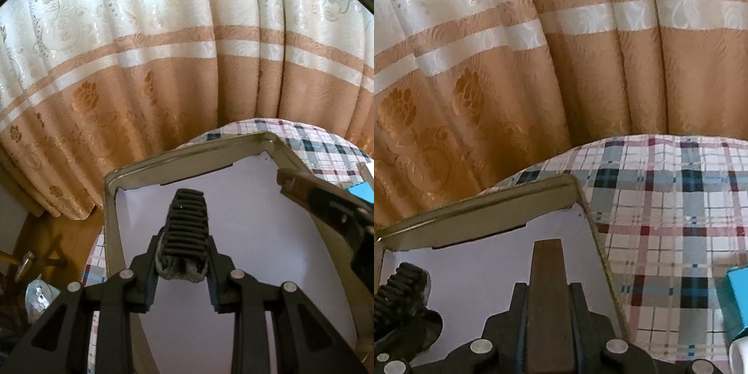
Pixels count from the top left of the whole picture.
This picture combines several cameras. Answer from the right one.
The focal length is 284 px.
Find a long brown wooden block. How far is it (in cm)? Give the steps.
Location: (549, 306)
Edges: (527, 326), (571, 322)
Size in the image = sqrt((571 - 527)^2 + (326 - 322)^2) = 44 px
True size: about 1.5 cm
Depth = focal length * true size / size in the image = 284 * 1.5 / 44 = 9.7 cm
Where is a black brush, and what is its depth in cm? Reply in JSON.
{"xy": [388, 299], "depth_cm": 14.6}
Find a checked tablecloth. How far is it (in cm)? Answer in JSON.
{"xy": [680, 201], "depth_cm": 22.5}
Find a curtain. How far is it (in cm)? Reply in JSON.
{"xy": [542, 39], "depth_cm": 28.4}
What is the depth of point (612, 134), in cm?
36.0
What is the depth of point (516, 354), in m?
0.08
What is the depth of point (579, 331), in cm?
8.6
